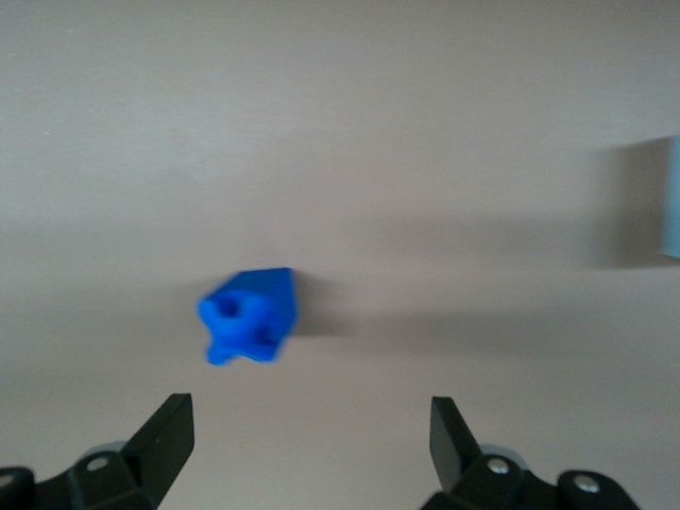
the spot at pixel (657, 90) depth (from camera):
0.291 metres
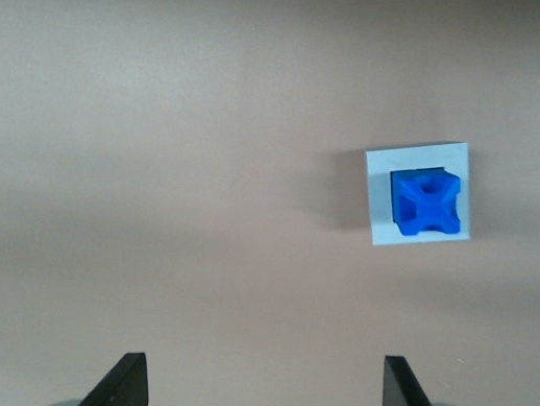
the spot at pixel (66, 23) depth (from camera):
0.490 metres
